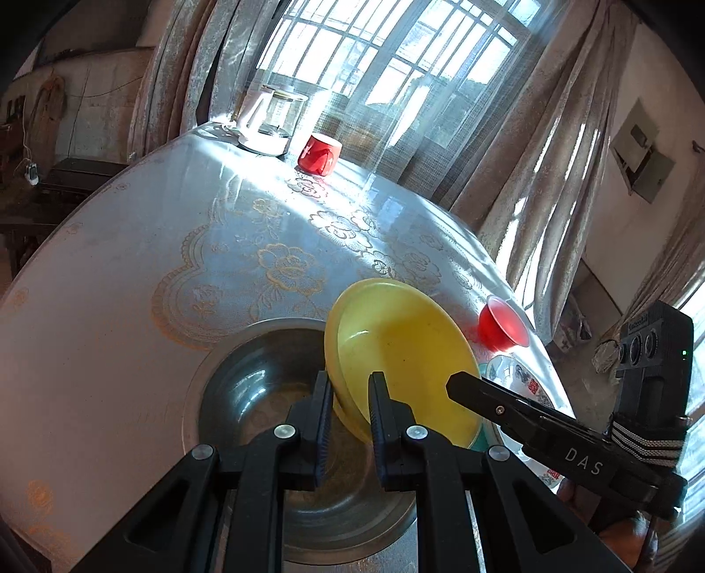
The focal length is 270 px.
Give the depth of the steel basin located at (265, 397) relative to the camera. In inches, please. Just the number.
8.1
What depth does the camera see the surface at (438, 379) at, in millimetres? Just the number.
178
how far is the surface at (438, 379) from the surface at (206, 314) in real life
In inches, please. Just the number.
8.3
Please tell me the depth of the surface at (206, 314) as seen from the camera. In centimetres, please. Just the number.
23.2
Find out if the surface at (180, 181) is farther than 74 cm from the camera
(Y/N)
N
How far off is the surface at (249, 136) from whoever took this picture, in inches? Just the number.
19.6
